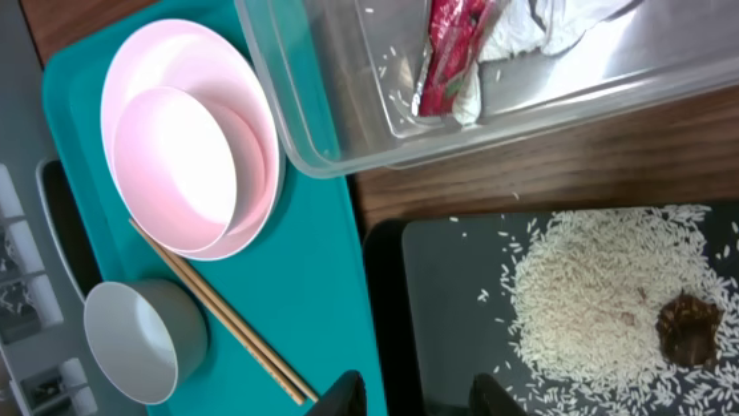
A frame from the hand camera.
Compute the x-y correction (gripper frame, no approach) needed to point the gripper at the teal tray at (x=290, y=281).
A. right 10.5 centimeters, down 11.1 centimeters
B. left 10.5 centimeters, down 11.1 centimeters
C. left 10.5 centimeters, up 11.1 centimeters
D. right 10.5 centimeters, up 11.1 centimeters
B
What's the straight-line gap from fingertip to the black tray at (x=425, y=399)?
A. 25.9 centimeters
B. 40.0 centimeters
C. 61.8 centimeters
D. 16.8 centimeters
A
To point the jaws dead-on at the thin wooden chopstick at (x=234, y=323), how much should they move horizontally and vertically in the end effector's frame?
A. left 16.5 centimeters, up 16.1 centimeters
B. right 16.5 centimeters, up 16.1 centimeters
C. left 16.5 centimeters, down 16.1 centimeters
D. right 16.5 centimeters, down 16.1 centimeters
C
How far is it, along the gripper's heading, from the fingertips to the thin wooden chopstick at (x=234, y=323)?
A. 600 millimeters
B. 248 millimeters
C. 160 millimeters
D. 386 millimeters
B
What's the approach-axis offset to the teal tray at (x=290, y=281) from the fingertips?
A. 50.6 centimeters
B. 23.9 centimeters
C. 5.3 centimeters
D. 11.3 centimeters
B
